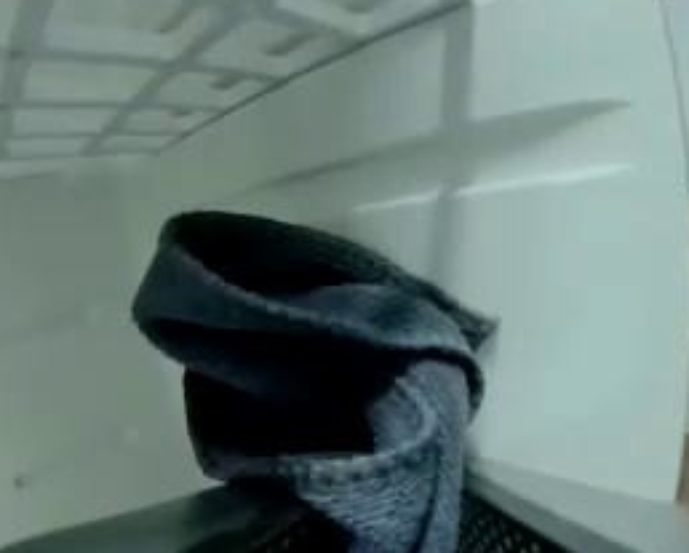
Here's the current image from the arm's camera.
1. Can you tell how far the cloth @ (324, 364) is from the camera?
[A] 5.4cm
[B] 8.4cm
B
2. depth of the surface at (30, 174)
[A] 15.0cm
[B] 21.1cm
A
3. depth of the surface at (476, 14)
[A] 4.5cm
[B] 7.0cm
B
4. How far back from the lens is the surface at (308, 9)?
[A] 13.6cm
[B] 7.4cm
B
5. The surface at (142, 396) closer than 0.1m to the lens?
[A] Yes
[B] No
B
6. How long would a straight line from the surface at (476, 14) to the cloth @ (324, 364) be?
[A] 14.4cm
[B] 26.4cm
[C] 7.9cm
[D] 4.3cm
C
